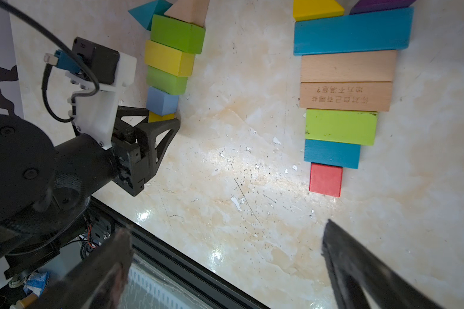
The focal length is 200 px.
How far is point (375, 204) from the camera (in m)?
0.21
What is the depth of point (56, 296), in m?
0.06
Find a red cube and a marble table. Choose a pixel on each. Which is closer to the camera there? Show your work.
Red cube: at (325, 179), depth ≈ 21.0 cm
Marble table: at (226, 144), depth ≈ 27.1 cm
Compare the depths: 21.0 < 27.1
Closer: red cube
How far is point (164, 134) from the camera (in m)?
0.31
